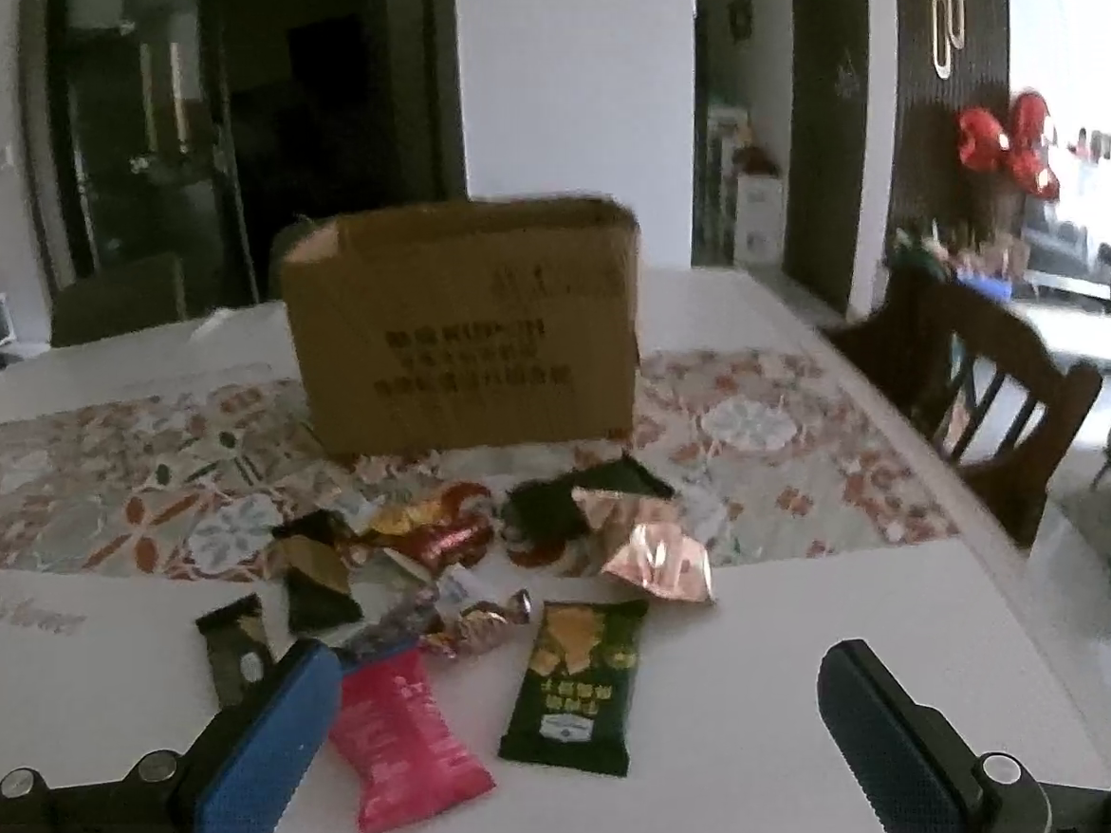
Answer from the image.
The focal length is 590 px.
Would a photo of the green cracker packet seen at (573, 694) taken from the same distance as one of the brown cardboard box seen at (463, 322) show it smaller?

yes

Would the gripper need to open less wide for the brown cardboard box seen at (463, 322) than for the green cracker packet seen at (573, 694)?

no

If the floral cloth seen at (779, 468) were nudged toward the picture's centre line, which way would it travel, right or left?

left

